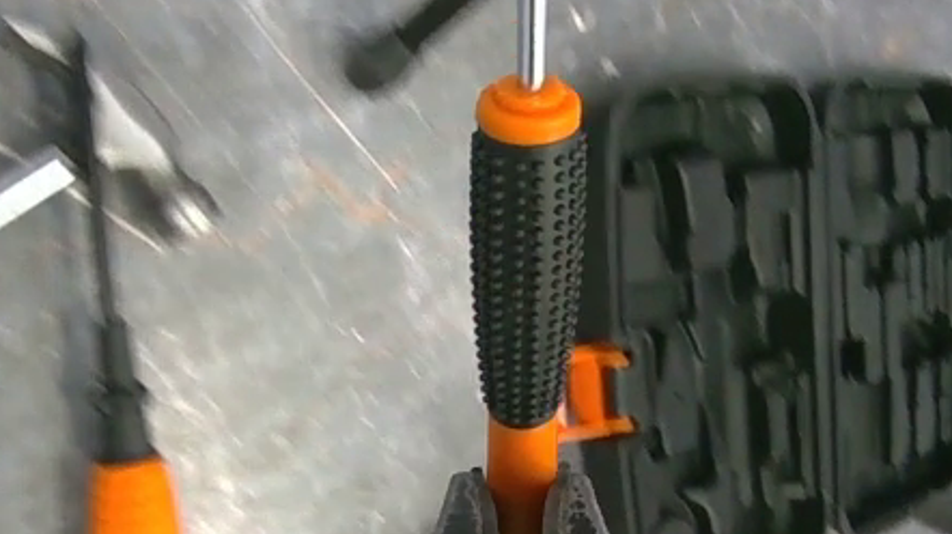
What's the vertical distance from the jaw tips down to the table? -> 19.3 cm
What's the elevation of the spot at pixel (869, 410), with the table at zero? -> 1.7 cm
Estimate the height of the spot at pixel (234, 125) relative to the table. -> 0.0 cm
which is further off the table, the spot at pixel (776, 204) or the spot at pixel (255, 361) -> The spot at pixel (776, 204)
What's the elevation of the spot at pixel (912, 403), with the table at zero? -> 2.4 cm
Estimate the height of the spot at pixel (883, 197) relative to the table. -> 1.8 cm
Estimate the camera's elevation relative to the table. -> 30.8 cm
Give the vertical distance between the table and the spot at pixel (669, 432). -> 2.1 cm
